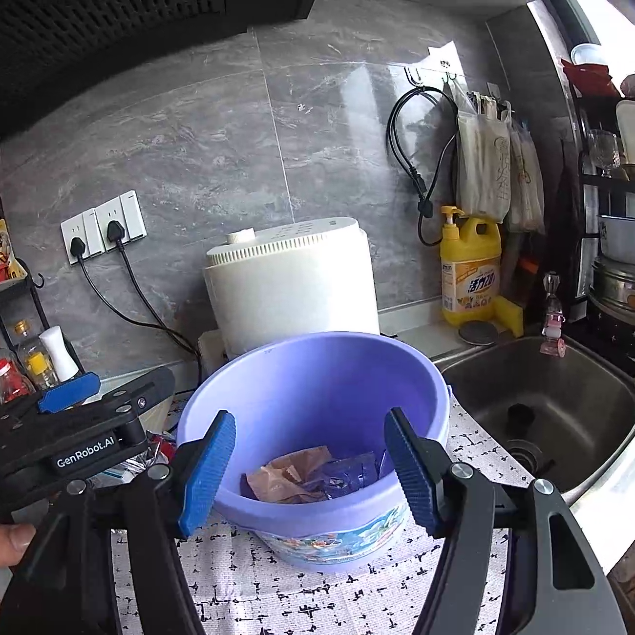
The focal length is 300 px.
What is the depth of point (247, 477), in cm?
25.5
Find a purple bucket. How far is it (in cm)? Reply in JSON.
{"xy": [317, 389], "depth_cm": 30.3}
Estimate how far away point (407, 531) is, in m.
0.239
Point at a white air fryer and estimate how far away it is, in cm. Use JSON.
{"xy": [298, 279], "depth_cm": 29.8}
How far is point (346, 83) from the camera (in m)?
0.402
